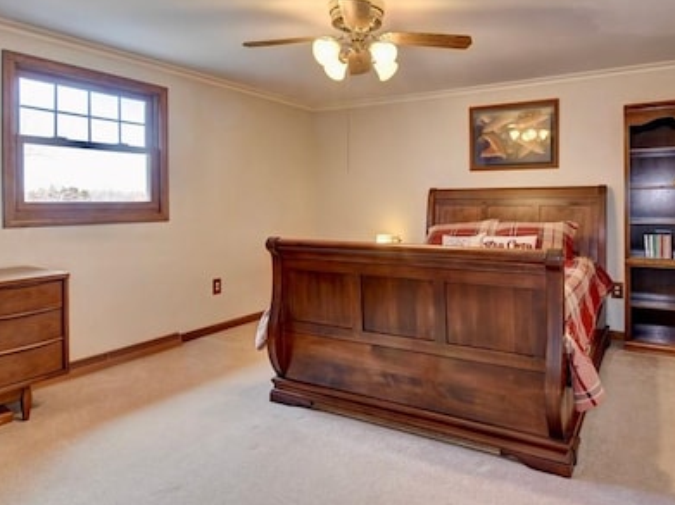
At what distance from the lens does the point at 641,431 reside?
7.98 feet

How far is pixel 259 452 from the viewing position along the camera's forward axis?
2427mm

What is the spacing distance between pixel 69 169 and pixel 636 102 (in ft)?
14.0

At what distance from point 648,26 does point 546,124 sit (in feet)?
4.48

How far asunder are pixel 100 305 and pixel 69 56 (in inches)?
67.1

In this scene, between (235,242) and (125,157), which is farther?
(235,242)

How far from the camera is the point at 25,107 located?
3341mm

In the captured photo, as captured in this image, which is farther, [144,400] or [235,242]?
[235,242]

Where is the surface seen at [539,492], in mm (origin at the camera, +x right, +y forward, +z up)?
(809, 1992, -954)

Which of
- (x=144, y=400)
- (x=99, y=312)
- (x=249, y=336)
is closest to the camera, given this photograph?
(x=144, y=400)

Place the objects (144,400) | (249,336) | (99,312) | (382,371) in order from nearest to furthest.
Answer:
(382,371) → (144,400) → (99,312) → (249,336)

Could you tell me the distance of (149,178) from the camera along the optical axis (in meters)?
4.08

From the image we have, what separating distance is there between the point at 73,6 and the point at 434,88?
9.72 ft

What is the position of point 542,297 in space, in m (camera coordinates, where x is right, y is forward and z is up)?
(0.87, 2.09, -0.19)

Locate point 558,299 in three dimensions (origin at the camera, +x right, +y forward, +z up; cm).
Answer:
(92, 204, -19)

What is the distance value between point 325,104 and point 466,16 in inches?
110

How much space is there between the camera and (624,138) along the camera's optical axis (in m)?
3.78

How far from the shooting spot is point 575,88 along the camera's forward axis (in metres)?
4.09

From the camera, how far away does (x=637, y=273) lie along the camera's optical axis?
400cm

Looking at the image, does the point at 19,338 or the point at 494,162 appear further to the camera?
the point at 494,162

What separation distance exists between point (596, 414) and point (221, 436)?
6.40 ft

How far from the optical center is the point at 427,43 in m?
2.43

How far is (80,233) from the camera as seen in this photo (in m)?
3.63
